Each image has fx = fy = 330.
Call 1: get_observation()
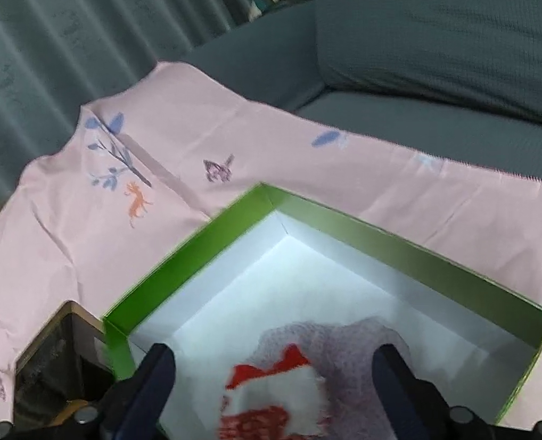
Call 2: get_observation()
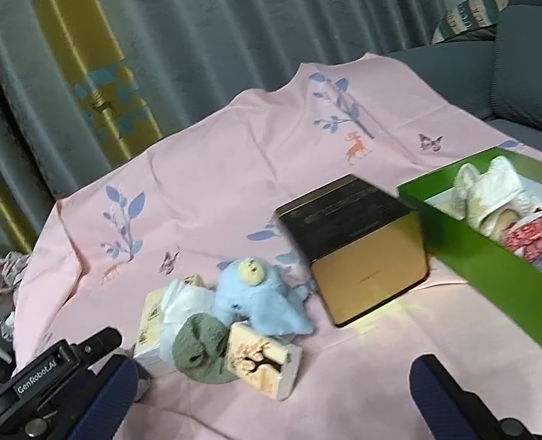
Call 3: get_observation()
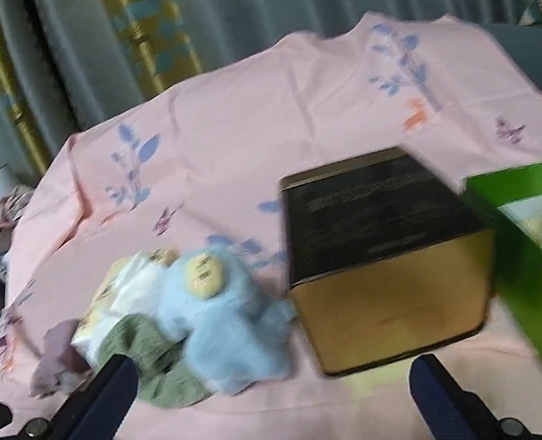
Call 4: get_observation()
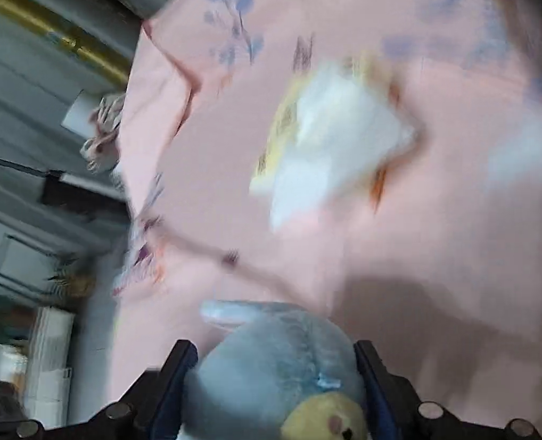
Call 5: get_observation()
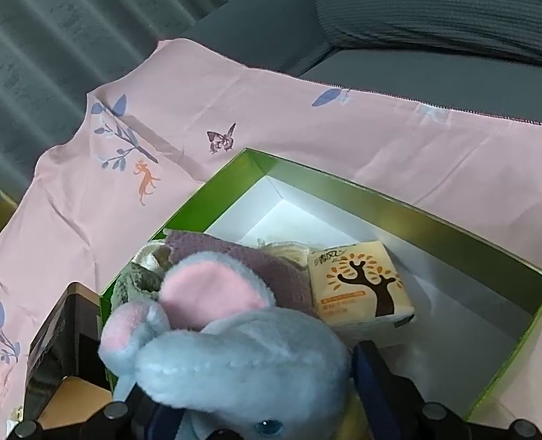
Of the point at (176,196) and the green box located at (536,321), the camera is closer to the green box located at (536,321).
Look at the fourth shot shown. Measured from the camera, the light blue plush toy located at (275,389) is eight centimetres away.
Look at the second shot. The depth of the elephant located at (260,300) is thirty centimetres.
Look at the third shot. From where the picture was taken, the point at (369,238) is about seventeen centimetres away.
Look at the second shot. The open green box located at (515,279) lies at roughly twenty-one centimetres from the camera.
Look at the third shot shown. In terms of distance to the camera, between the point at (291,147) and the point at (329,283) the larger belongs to the point at (291,147).
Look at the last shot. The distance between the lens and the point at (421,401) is seven centimetres.
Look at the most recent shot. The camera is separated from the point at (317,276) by eighteen centimetres.
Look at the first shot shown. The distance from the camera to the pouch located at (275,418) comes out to fourteen centimetres.
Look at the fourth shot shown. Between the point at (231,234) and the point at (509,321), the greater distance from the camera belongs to the point at (231,234).
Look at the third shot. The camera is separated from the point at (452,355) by eighteen centimetres.
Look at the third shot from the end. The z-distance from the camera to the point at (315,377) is twenty-one centimetres.
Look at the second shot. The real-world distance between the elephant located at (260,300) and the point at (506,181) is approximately twenty-seven centimetres.
